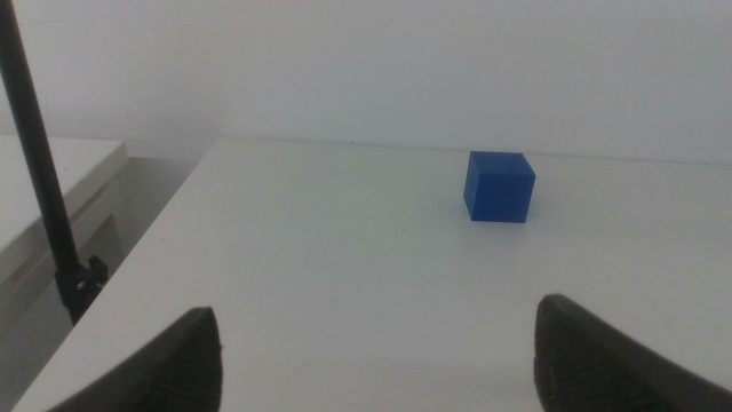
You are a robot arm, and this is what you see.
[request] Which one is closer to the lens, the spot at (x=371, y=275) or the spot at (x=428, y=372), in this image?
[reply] the spot at (x=428, y=372)
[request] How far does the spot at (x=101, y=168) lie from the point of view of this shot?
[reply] 0.581 metres
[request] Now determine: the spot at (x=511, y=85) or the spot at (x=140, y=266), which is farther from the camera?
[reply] the spot at (x=511, y=85)
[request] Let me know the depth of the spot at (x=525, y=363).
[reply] 0.336 metres
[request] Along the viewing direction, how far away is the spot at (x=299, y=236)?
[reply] 0.462 metres
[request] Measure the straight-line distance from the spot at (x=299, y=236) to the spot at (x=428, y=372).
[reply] 0.186 metres
